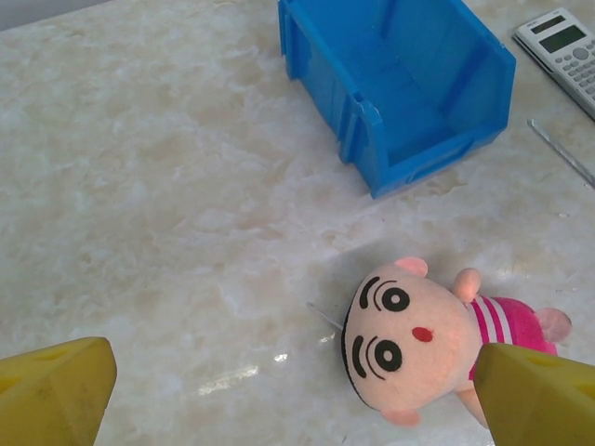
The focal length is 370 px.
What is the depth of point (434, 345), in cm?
27.0
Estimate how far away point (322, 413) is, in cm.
33.8
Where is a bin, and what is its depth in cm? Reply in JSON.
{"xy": [372, 154], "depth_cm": 33.7}
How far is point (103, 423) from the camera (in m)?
0.340
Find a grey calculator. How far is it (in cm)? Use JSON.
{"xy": [563, 45], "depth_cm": 45.4}
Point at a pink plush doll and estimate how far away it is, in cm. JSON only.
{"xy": [418, 343], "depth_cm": 27.0}
